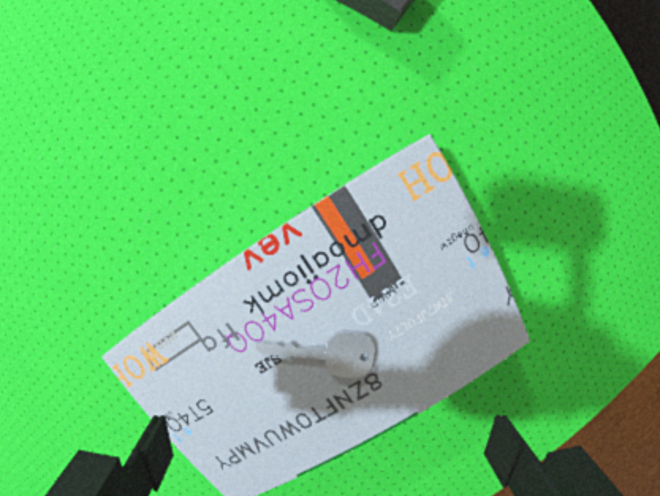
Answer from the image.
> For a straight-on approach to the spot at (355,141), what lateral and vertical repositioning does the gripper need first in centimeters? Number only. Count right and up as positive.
(1.6, 10.2)
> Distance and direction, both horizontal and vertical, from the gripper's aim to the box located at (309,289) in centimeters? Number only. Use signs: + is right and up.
(-0.8, 3.5)
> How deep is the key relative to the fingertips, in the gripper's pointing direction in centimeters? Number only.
5.5
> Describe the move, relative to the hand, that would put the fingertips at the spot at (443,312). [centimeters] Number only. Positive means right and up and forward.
(5.4, 2.4, 5.9)
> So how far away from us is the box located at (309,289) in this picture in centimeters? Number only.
16.0
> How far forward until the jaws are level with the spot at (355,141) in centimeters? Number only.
9.9
